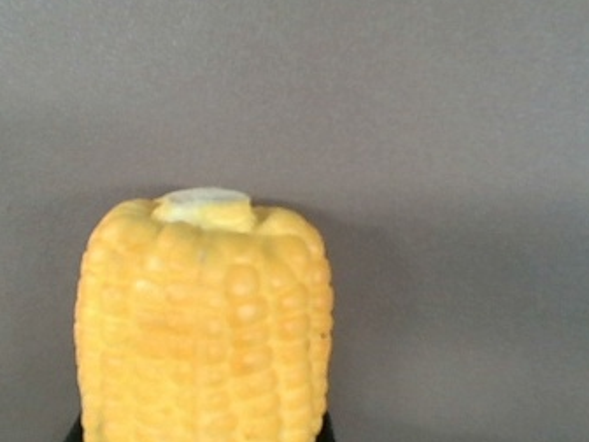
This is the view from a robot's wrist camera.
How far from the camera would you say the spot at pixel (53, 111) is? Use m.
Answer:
0.152 m
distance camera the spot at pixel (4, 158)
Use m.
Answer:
0.154 m
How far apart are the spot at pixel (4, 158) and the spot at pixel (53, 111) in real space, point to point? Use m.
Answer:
0.016 m
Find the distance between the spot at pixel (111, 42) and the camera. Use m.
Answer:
0.150 m
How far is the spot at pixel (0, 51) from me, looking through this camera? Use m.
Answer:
0.150 m
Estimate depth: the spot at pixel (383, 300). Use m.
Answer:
0.161 m
